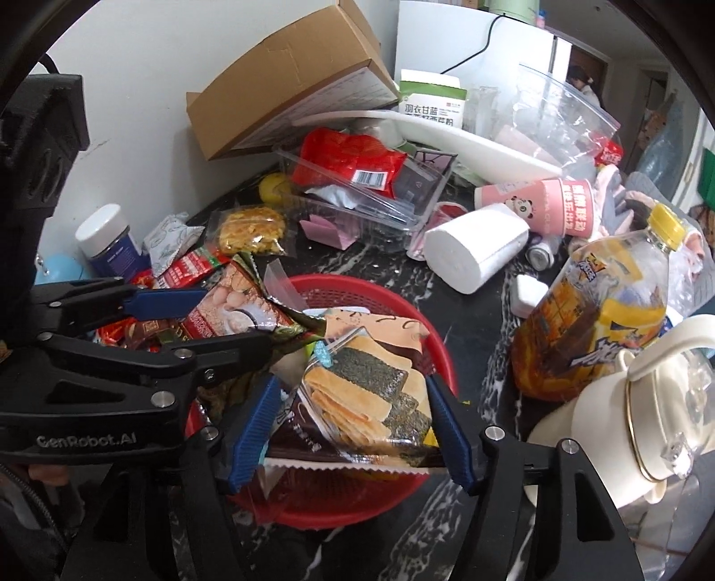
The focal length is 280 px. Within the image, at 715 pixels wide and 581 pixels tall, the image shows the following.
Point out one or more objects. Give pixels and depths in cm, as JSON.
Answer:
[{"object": "glossy seaweed-cracker packet", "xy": [367, 393], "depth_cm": 10.4}]

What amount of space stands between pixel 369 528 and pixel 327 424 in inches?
5.09

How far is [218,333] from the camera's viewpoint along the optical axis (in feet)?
0.40

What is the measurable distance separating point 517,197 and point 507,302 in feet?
0.49

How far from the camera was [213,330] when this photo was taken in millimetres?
122

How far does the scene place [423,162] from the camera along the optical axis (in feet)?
1.19

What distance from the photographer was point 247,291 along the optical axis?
0.430ft

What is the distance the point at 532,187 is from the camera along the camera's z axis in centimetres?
28.8

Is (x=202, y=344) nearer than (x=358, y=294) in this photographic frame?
Yes

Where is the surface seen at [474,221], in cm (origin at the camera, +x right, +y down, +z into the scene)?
(13.8, -9.4, 27.7)

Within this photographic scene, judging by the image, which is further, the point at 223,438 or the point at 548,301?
the point at 548,301

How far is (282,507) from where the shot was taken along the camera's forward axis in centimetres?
11.1

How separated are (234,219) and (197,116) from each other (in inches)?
6.02

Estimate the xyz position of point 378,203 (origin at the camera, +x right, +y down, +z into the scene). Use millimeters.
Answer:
(31, -119, 304)

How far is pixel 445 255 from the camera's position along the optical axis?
278 mm

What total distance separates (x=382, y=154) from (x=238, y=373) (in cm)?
31.4

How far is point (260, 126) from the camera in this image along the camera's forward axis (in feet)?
0.85

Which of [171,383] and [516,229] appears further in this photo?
[516,229]
